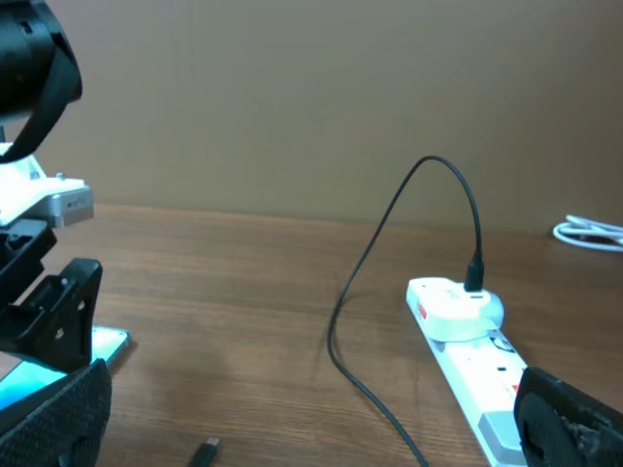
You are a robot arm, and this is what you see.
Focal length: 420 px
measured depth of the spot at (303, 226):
620 millimetres
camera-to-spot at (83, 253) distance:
518 millimetres
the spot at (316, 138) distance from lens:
601 millimetres
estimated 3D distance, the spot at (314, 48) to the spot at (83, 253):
392 millimetres
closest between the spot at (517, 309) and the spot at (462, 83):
the spot at (517, 309)
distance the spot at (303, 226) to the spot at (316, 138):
128 millimetres
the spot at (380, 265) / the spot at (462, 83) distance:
264 millimetres
